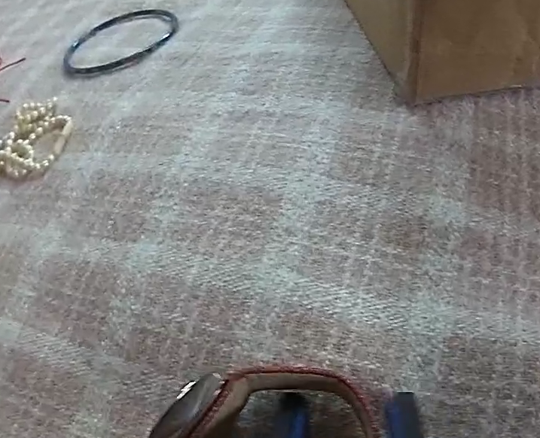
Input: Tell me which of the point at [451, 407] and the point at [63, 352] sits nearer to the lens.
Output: point at [451, 407]
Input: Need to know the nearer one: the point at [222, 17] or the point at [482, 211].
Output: point at [482, 211]
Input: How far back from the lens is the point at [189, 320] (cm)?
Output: 13.8
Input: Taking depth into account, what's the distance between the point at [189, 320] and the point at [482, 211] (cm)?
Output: 10.1
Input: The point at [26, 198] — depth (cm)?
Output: 18.7
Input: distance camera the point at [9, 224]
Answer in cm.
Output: 18.0
